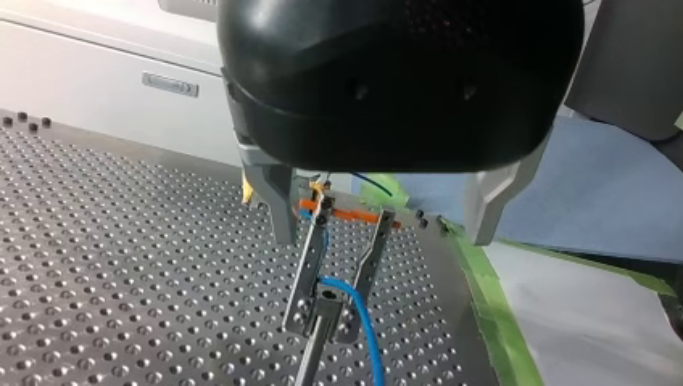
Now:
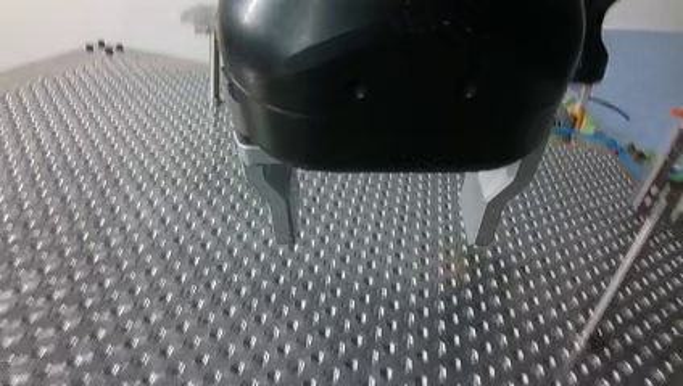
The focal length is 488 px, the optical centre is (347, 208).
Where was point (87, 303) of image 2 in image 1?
out of view
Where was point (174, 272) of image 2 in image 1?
out of view
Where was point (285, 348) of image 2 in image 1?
out of view
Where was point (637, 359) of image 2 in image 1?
out of view
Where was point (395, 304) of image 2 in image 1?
out of view
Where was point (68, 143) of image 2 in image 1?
out of view
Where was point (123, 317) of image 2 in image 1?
out of view
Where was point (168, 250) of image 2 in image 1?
out of view
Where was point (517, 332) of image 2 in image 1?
out of view
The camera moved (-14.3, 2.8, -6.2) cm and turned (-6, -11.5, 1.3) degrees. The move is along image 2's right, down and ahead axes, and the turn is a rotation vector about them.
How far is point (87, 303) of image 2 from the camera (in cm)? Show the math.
Same point in image 1: out of view, so can't triangulate
Estimated depth: about 29.0 cm
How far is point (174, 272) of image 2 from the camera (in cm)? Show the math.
Same point in image 1: out of view, so can't triangulate
Estimated depth: about 32.3 cm
